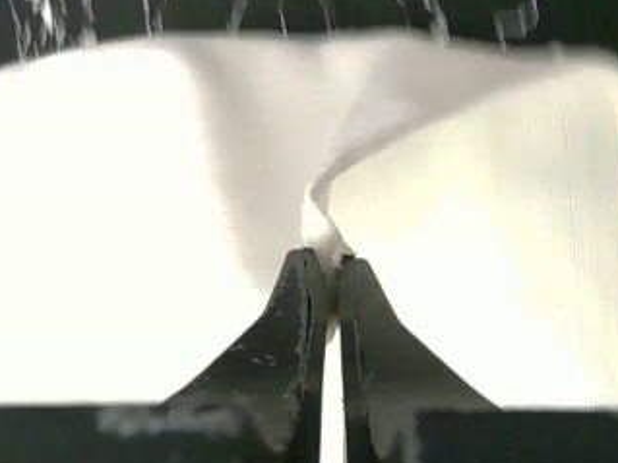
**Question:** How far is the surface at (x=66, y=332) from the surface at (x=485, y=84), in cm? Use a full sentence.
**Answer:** Measured point to point, the surface at (x=66, y=332) and the surface at (x=485, y=84) are 21.5 cm apart.

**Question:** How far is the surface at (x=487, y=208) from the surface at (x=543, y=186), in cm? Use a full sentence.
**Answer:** Measured point to point, the surface at (x=487, y=208) and the surface at (x=543, y=186) are 2.2 cm apart.

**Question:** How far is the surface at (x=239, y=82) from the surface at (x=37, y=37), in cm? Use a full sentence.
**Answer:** Measured point to point, the surface at (x=239, y=82) and the surface at (x=37, y=37) are 15.8 cm apart.

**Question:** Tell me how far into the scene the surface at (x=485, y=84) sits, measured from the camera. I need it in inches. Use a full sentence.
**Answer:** From the lens, the surface at (x=485, y=84) is about 11.3 in away.

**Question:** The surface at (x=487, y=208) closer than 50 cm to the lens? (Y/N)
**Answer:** Y

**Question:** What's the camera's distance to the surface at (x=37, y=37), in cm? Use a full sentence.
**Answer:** The distance from the camera to the surface at (x=37, y=37) is 41.5 cm.

